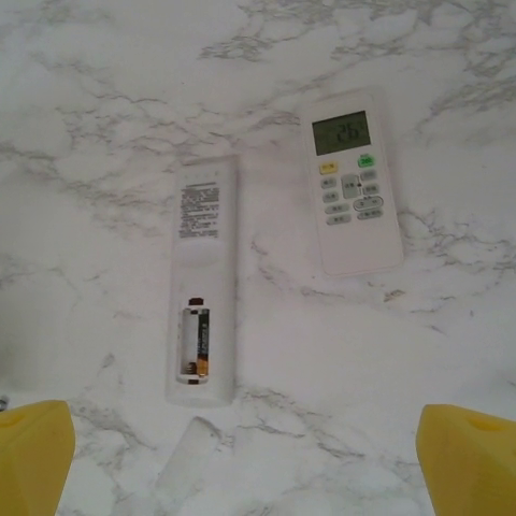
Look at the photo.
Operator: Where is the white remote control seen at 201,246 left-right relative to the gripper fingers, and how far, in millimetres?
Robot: Approximately 33mm to the left.
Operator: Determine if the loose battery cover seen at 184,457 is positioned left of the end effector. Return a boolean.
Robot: true
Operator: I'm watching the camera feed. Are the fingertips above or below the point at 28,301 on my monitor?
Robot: The fingertips appear below the point at 28,301 in the shot.
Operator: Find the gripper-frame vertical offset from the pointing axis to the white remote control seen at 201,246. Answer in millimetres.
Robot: Go 49mm down.
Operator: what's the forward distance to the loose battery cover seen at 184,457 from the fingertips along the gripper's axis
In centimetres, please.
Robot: Roughly 14.9cm ahead of the tips.
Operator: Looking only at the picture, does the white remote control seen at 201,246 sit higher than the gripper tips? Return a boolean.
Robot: True.
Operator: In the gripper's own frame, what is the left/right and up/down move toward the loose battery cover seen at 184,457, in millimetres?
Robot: It's 45mm to the left and 185mm down.
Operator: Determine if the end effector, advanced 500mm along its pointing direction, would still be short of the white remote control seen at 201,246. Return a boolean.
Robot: false
